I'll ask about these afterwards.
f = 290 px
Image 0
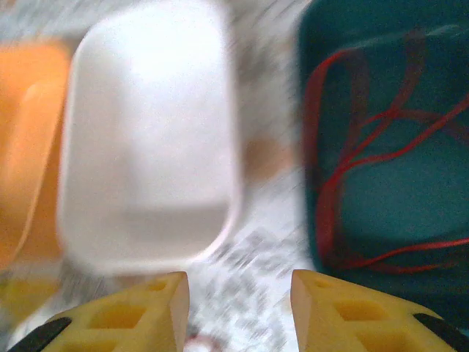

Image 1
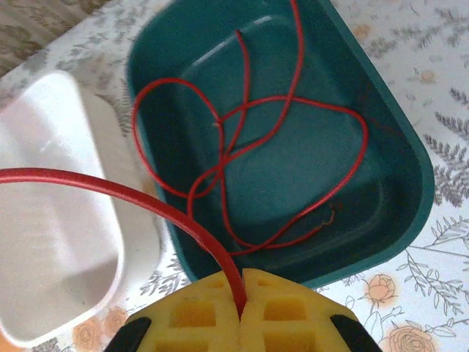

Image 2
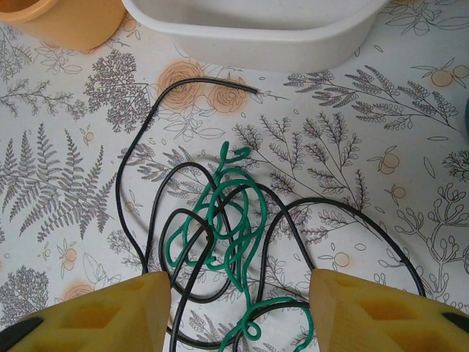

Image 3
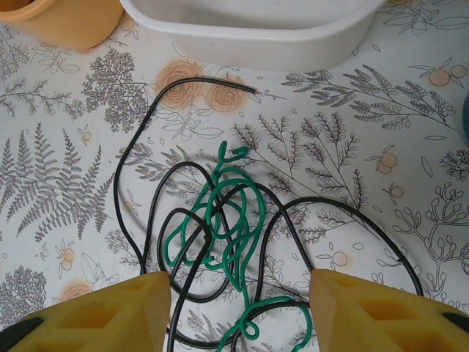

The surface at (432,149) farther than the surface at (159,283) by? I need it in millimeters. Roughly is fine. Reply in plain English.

Measured from the camera, the surface at (432,149) sits behind the surface at (159,283) by 89 mm.

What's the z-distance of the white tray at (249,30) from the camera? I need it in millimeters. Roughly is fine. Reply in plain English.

From the viewpoint of this photo, the white tray at (249,30) is 143 mm away.

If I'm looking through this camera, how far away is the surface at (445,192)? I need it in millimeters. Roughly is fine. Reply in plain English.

The picture puts the surface at (445,192) at a depth of 169 mm.

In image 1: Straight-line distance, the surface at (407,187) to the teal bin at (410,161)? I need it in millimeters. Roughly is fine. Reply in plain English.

A straight line from the surface at (407,187) to the teal bin at (410,161) would be 22 mm long.

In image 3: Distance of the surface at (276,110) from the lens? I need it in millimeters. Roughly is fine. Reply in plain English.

Judging by eye, the surface at (276,110) is 202 mm from the camera.

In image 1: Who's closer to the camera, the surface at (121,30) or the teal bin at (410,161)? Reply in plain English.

Of the surface at (121,30) and the teal bin at (410,161), the lower depth value goes to the teal bin at (410,161).

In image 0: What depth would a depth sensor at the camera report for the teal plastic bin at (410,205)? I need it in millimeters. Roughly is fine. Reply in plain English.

From where the picture was taken, the teal plastic bin at (410,205) is about 222 mm away.

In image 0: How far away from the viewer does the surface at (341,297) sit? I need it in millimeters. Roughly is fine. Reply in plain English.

The range from the camera to the surface at (341,297) is 71 mm.

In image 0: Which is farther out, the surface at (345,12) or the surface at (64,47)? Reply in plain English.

Comparing the surface at (64,47) and the surface at (345,12), the more distant object is the surface at (64,47).

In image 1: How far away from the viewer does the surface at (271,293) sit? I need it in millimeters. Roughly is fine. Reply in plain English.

From where the picture was taken, the surface at (271,293) is about 74 mm away.

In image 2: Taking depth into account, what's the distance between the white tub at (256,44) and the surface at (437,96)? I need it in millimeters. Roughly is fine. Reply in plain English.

The vector from the white tub at (256,44) to the surface at (437,96) has a length of 119 mm.

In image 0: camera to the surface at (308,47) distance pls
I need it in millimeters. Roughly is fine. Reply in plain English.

From the lens, the surface at (308,47) is about 238 mm away.

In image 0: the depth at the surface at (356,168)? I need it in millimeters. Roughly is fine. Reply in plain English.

Along the camera's viewing axis, the surface at (356,168) is 240 mm out.

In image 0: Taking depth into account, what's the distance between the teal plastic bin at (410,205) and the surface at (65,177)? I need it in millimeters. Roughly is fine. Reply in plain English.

Straight-line distance, the teal plastic bin at (410,205) to the surface at (65,177): 289 mm.

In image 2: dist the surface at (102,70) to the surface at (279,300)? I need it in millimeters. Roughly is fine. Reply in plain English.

The surface at (279,300) lies at a distance from the surface at (102,70) of about 232 mm.

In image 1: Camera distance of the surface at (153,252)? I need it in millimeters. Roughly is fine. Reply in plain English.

The estimated depth of the surface at (153,252) from the camera is 264 mm.

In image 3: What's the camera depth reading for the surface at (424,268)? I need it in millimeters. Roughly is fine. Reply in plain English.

In camera coordinates, the surface at (424,268) has a depth of 167 mm.

